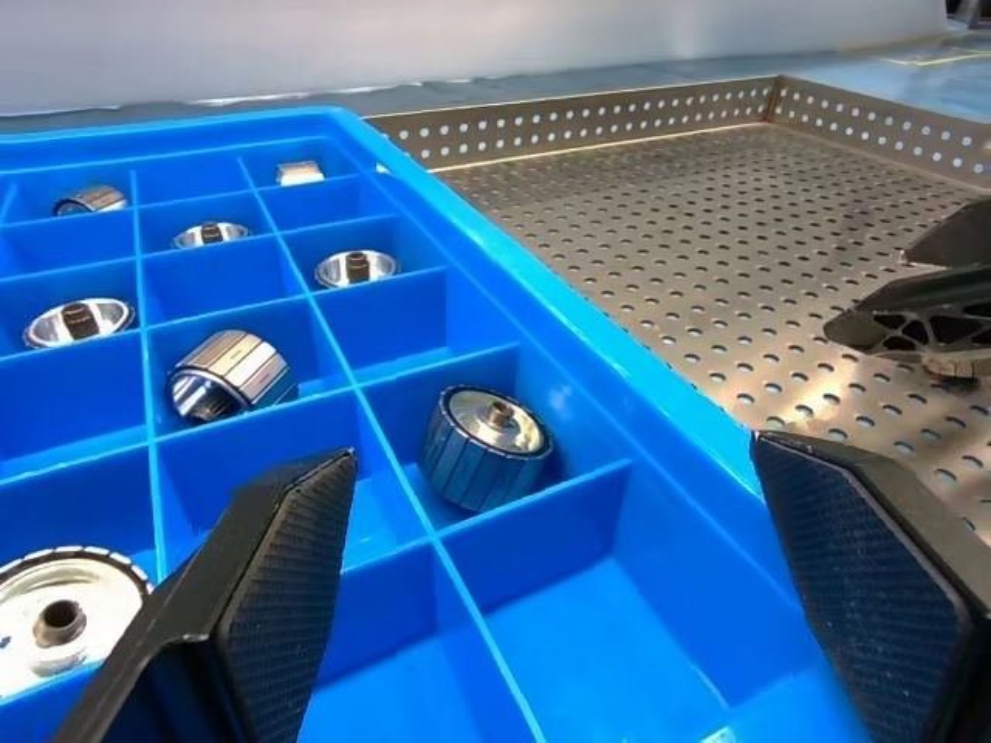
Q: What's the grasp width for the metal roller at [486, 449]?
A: 36 mm
